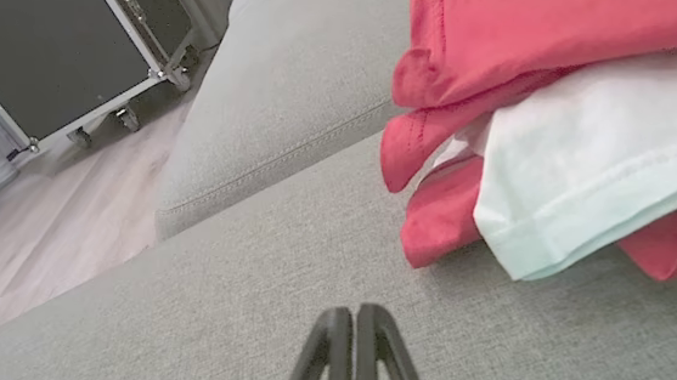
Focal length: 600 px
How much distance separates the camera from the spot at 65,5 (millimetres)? 2480 millimetres
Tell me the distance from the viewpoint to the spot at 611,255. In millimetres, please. 202 millimetres
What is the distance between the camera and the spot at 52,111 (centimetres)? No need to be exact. 265 centimetres
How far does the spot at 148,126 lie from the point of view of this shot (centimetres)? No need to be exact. 265 centimetres
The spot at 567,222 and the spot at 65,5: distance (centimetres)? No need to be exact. 267 centimetres
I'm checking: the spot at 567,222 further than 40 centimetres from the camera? No
